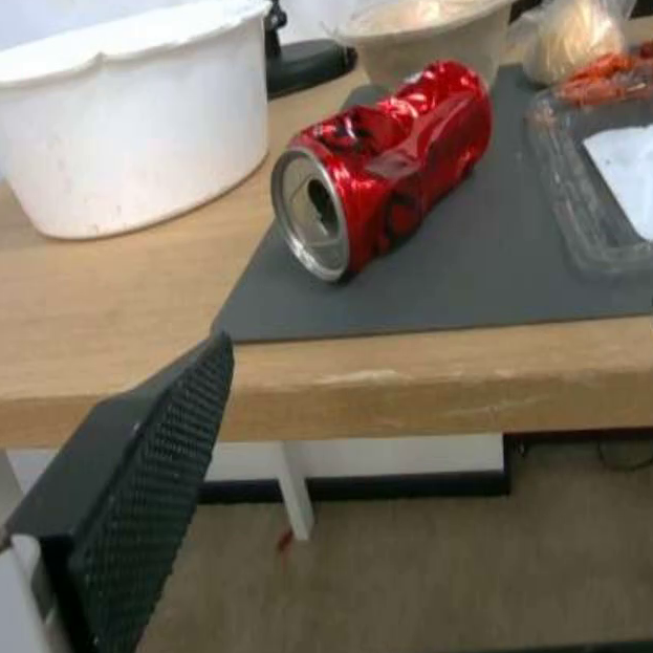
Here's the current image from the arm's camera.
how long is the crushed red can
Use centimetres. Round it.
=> around 14 centimeters
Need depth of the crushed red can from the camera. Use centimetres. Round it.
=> around 24 centimeters
